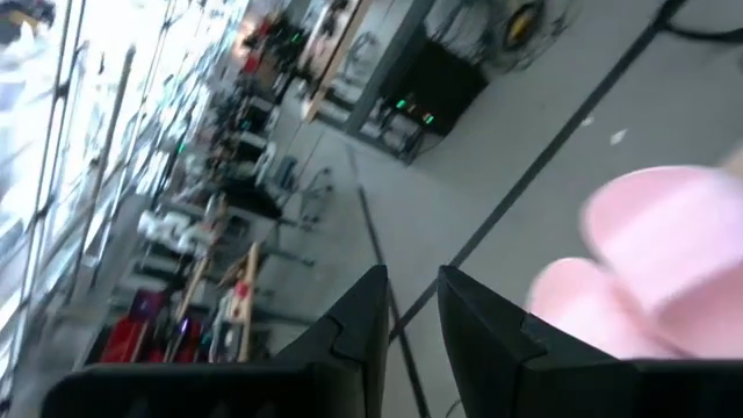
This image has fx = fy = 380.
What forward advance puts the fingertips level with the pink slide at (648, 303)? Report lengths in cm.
Approximately 10 cm.

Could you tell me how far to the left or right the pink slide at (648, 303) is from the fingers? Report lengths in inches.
6 in right, approximately.

